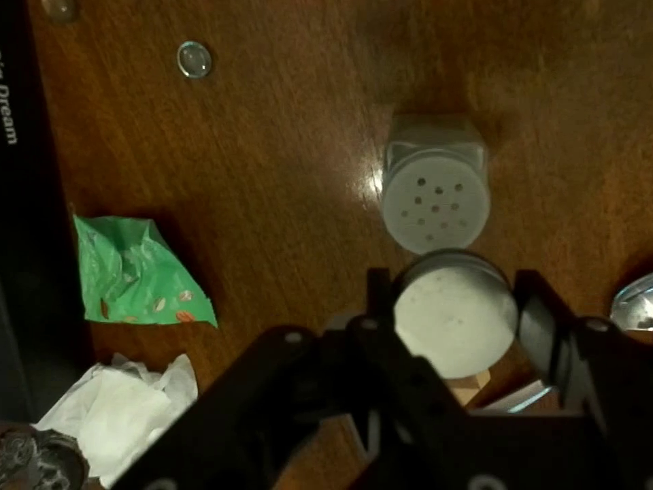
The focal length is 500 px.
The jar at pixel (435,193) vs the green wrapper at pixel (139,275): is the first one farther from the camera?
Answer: No.
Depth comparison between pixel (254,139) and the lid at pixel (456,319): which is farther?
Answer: Pixel (254,139).
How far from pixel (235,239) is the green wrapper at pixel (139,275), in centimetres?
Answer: About 6.0 cm.
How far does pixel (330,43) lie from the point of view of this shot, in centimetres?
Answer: About 26.4 cm.
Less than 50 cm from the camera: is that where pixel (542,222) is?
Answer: Yes.
